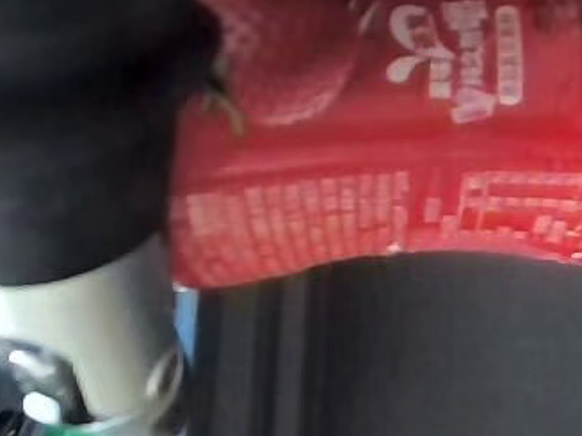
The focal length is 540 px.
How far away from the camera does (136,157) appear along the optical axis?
0.062m

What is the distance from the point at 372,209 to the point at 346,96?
19 mm

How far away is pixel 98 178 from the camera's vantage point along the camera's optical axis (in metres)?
0.060

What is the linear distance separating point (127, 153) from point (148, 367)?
0.037 m

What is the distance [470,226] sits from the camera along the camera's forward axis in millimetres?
92

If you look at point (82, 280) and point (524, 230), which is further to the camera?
point (524, 230)

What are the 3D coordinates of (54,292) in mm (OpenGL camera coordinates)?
(-29, -9, -68)

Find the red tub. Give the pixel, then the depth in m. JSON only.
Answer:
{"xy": [477, 121], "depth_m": 0.077}

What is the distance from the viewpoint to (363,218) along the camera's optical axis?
0.087 meters

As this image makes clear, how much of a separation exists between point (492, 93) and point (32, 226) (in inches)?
2.49

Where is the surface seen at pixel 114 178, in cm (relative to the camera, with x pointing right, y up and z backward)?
(-2.0, 0.5, -6.1)

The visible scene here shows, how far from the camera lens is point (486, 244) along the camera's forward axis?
97 millimetres

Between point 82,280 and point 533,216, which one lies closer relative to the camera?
point 82,280

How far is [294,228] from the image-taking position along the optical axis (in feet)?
0.277

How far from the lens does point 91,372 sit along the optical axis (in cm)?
7.8

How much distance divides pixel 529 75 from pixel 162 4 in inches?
2.11

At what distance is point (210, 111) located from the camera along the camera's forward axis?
7.2 centimetres
